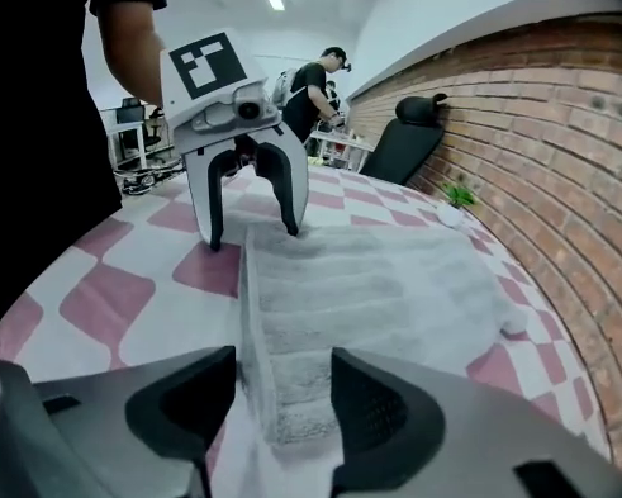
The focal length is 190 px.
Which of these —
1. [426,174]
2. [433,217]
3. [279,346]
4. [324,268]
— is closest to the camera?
[279,346]

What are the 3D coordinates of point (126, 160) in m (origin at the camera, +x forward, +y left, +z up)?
(2.092, 2.894, 1.479)

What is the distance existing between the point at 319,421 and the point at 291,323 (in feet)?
0.195

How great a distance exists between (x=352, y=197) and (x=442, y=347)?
0.303 metres

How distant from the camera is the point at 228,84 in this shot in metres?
0.122

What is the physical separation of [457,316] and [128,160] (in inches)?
152.88

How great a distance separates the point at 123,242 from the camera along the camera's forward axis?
5.87 inches

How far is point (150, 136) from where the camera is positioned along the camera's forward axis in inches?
85.25

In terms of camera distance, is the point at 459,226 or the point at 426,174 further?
the point at 426,174

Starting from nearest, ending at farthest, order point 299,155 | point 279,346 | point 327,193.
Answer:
1. point 279,346
2. point 299,155
3. point 327,193

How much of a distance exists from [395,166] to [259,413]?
100.9 centimetres

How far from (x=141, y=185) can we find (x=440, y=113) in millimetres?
2691

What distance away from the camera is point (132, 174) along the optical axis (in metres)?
1.857

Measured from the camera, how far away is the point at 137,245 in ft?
0.501

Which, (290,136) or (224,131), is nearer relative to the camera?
(224,131)

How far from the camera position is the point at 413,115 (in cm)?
78.9

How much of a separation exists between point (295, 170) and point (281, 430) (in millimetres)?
199

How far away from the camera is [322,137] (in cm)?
146.7

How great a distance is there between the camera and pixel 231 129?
0.499ft

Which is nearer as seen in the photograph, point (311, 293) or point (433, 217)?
point (311, 293)

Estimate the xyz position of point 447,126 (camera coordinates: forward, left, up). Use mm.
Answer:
(698, -625, 549)

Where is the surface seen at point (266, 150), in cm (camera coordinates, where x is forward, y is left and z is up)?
(17.1, 4.1, 9.6)

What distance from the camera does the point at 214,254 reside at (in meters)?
0.170
